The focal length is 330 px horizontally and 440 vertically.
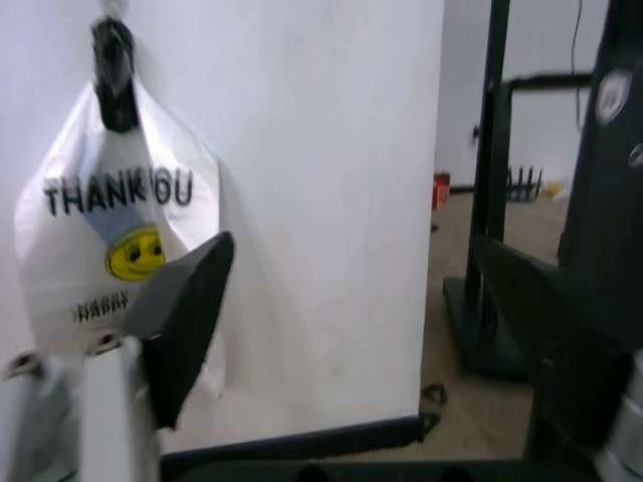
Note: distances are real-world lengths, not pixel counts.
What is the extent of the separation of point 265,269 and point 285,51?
0.891 ft

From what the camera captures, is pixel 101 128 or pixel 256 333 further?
pixel 256 333

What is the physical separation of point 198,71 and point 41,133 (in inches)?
9.47

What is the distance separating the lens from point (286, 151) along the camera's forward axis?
540 mm

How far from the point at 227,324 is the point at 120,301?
6.86 inches

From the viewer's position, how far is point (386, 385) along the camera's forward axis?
0.667 metres

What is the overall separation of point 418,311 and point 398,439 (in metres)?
0.221

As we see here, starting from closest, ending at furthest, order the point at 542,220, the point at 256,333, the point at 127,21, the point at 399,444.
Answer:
the point at 127,21 → the point at 256,333 → the point at 399,444 → the point at 542,220

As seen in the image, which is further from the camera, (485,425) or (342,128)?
(485,425)

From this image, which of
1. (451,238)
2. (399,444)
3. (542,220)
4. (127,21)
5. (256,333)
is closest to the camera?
(127,21)

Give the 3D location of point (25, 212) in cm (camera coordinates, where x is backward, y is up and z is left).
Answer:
(-46.0, 3.2, 41.8)

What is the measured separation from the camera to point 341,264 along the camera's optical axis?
0.596 m

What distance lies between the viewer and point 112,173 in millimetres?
485

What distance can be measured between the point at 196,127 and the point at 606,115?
0.570 metres

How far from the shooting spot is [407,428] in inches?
27.35

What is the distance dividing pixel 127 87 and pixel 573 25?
3.186m

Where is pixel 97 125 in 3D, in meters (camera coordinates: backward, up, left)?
(-0.467, 0.127, 0.319)

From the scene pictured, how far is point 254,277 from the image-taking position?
57.5 cm

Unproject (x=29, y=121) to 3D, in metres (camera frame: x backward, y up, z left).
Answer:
(-0.474, 0.134, 0.425)

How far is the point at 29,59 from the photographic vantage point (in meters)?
0.460

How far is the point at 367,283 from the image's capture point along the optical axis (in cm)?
61.2

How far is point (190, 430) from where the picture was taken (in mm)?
621

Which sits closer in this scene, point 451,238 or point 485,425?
point 485,425
